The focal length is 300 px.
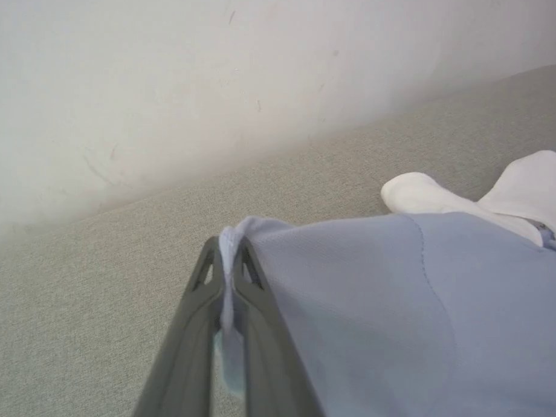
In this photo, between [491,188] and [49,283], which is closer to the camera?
[49,283]

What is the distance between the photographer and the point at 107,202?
47.0 centimetres

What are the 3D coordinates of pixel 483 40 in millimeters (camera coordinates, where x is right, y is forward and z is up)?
(354, 544, 290)

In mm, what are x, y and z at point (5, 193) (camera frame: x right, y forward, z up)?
(-398, 384, 21)

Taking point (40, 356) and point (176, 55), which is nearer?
point (40, 356)

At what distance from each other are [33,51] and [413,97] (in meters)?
0.595

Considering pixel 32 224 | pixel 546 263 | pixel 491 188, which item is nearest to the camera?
pixel 546 263

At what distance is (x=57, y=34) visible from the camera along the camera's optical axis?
11.06 inches

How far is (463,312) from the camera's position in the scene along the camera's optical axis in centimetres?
22.4

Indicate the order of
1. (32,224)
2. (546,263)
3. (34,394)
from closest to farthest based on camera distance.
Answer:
1. (34,394)
2. (546,263)
3. (32,224)

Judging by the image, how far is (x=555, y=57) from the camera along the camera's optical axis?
0.663 meters

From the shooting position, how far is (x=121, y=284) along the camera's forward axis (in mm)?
261

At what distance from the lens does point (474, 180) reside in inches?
13.29

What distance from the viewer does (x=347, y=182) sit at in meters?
0.345

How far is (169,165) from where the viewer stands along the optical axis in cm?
46.9

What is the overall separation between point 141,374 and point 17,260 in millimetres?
210

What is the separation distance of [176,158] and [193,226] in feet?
0.659

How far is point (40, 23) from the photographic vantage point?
0.876ft

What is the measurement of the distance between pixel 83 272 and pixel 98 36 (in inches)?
10.06

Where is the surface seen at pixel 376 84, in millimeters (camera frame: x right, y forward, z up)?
(164, 522, 209)

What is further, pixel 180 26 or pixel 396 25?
pixel 396 25

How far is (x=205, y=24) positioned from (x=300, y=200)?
0.773 ft

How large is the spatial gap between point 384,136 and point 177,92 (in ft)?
0.922
